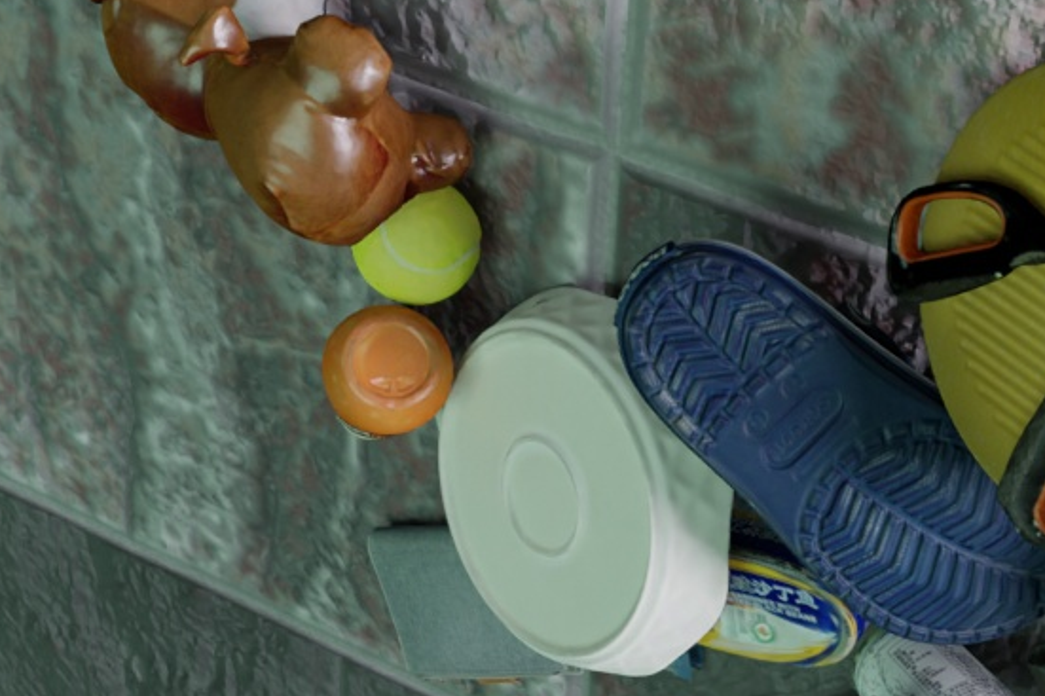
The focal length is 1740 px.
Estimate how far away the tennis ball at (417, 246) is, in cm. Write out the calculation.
Opposite edges: (370, 288), (472, 205)
Physical size ≈ 6.7 cm
Size in pixels = √((472 − 370)² + (288 − 205)²) = 132 px
Depth = focal length × physical size / size in pixels = 1740 × 6.7 / 132 = 88.3 cm
